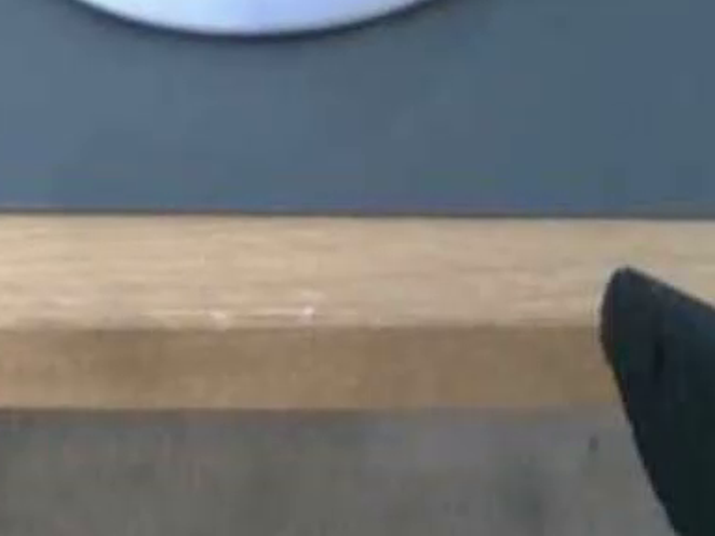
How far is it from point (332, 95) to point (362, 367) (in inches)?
2.75

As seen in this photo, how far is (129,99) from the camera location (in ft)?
0.84

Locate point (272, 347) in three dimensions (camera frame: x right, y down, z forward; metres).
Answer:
(-0.021, 0.014, 0.213)

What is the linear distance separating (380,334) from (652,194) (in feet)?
0.25

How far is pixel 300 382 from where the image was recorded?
21.7 cm

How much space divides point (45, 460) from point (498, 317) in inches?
39.40

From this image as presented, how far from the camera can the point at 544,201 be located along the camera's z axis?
24.0 centimetres

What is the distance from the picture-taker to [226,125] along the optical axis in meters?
0.25

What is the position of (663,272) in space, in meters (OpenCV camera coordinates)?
(0.069, 0.001, 0.229)

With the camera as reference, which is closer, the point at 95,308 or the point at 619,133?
the point at 95,308

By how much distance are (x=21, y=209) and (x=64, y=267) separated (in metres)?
0.02

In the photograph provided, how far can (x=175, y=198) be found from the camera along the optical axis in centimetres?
23.4

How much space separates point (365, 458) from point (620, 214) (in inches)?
36.88

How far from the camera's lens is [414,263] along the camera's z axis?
226mm

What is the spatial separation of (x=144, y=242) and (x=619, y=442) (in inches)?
41.90

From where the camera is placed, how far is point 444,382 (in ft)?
0.73

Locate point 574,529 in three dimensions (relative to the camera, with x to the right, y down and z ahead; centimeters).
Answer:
(24.4, 23.0, 112.4)

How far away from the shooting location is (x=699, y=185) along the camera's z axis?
24.7 cm

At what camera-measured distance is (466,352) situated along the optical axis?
219mm
